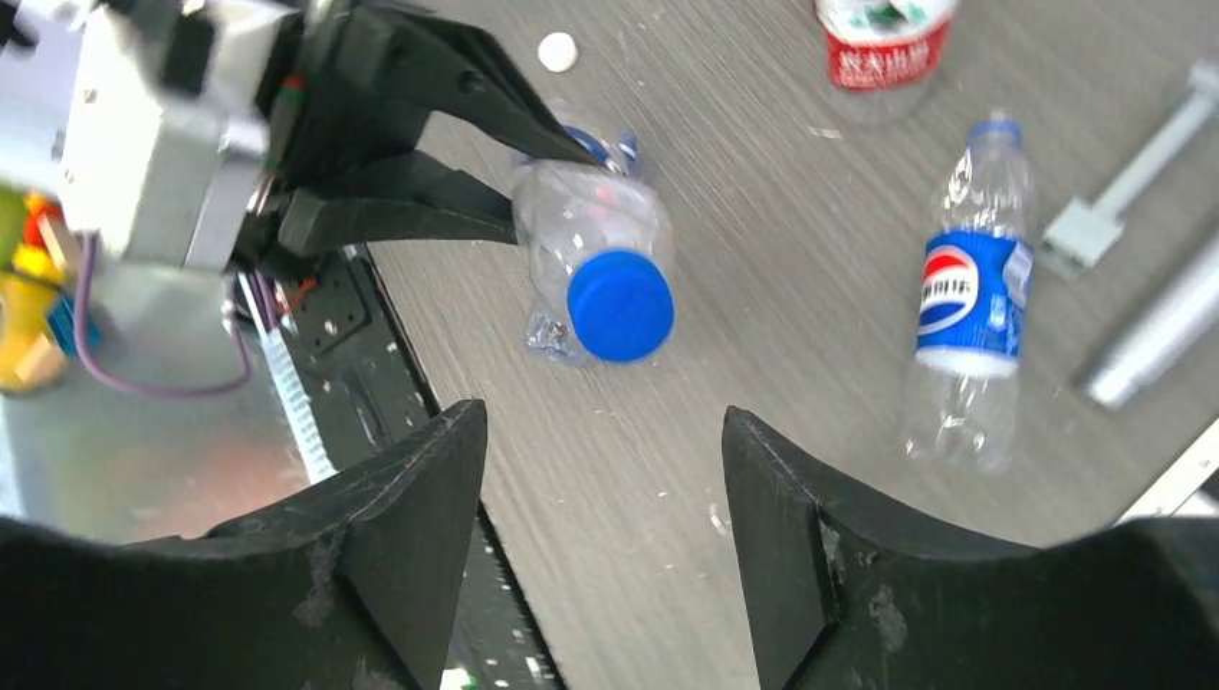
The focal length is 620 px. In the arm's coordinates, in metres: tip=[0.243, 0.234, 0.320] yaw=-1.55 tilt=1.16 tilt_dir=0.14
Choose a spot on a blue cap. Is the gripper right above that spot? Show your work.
Blue cap: pixel (620, 298)
Where the gripper would land: (727, 482)
Gap right in the image ≈ 0.000 m
Gap up in the image ≈ 0.036 m
Image right, in the arm's axes = (cos(yaw), sin(yaw)) = (cos(-1.55), sin(-1.55)) = (0.021, -1.000)
Image up, in the arm's axes = (-sin(yaw), cos(yaw)) = (1.000, 0.021)
Move = gap right × image right + gap up × image up = 0.000 × (0.021, -1.000) + 0.036 × (1.000, 0.021) = (0.036, 0.001) m
New position = tip + move = (0.243, 0.234) + (0.036, 0.001) = (0.279, 0.235) m
Distance to move = √(0.036² + 0.001²) = 0.036 m
Lined up (within 0.02 m)? 0.036 ≥ 0.02, so no
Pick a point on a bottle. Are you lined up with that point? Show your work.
Bottle: pixel (962, 387)
Where the gripper would land: (727, 482)
Gap right in the image ≈ 0.141 m
Gap up in the image ≈ 0.047 m
Image right, in the arm's axes = (cos(yaw), sin(yaw)) = (cos(-1.55), sin(-1.55)) = (0.021, -1.000)
Image up, in the arm's axes = (-sin(yaw), cos(yaw)) = (1.000, 0.021)
Move = gap right × image right + gap up × image up = 0.141 × (0.021, -1.000) + 0.047 × (1.000, 0.021) = (0.050, -0.140) m
New position = tip + move = (0.243, 0.234) + (0.050, -0.140) = (0.293, 0.094) m
Distance to move = √(0.050² + (-0.140)²) = 0.149 m
Lined up (within 0.02 m)? 0.149 ≥ 0.02, so no
